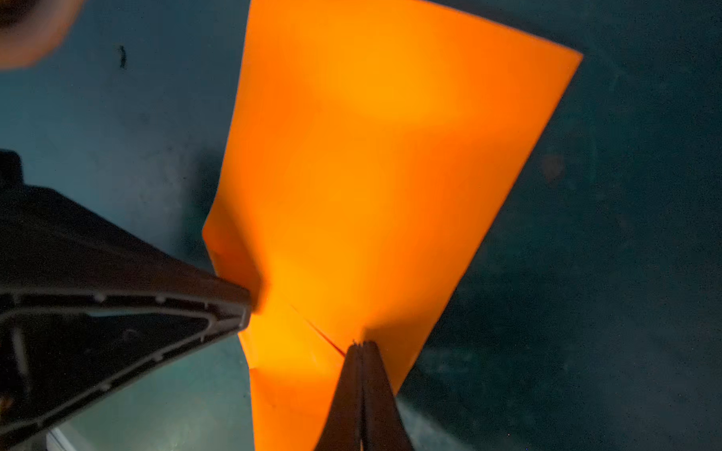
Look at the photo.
The camera is separated from the paper at x=377, y=171 by 8cm.
The distance between the lens and the point at x=237, y=279 is 12cm.
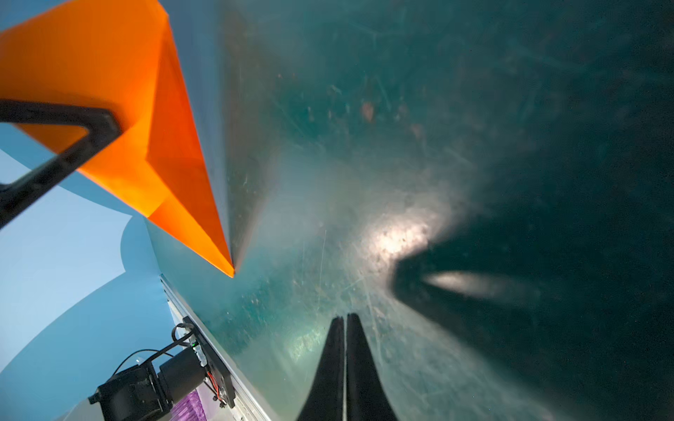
The camera is separated from the plane at x=146, y=127 by 14cm.
The distance between the lens and the point at x=60, y=405 is 52cm.
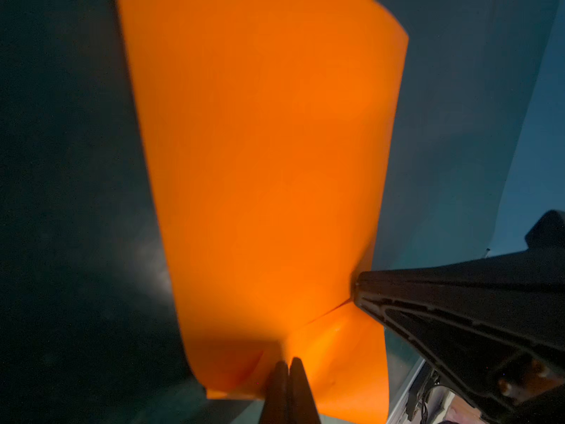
The camera is separated from the paper at x=265, y=165 by 6cm.
The distance between the lens and the point at x=259, y=37 is 6cm.
